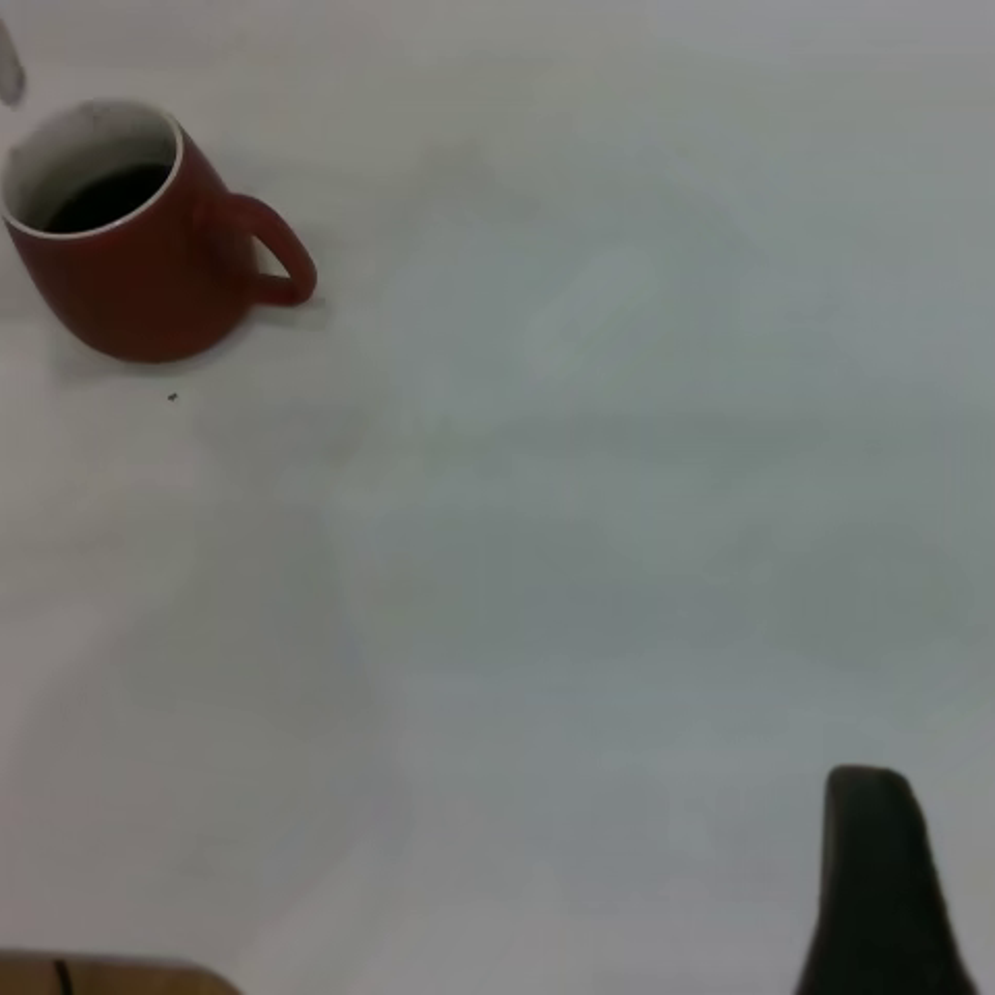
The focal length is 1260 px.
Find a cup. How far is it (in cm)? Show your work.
Position in the image: (121, 239)
Opposite edges: (34, 281), (225, 185)
Apparent span = sqrt((225 - 34)^2 + (281 - 185)^2) = 214 px
True span ≈ 8.8 cm
Distance = focal length * true span / apparent span = 1260 * 8.8 / 214 = 51.8 cm
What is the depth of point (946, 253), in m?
0.59
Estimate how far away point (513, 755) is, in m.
0.48
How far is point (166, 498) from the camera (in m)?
0.54
